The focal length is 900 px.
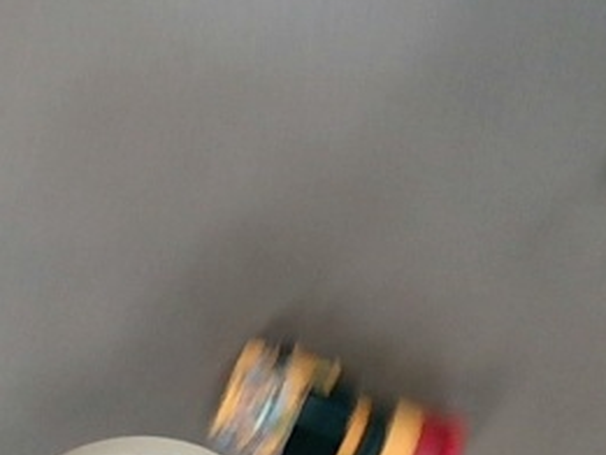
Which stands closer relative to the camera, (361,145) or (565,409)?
(361,145)

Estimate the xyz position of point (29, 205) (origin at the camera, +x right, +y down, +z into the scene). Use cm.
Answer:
(-9.2, -0.7, 29.2)

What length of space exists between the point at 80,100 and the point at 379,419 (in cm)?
14.0

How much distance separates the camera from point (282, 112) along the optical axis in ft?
0.945

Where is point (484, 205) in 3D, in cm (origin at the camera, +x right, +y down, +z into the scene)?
(5.7, -0.7, 29.7)

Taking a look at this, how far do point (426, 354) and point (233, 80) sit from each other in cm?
11.2

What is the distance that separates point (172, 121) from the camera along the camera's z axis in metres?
0.287

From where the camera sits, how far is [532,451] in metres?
0.319

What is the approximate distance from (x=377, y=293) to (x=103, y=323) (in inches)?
3.68

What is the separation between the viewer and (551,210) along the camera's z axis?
299 millimetres

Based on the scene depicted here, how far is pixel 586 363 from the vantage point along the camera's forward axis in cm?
31.2

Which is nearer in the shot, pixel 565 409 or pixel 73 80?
pixel 73 80

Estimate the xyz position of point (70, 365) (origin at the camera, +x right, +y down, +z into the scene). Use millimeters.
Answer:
(-82, 49, 306)

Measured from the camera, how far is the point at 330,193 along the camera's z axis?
0.295 metres

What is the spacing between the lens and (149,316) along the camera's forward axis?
0.994ft

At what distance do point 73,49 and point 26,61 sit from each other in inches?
0.62

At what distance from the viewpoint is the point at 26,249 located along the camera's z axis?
296 mm

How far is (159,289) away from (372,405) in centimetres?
8.1

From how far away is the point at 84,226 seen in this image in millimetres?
295

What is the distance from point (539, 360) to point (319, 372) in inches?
3.00

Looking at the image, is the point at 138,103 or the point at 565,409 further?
the point at 565,409
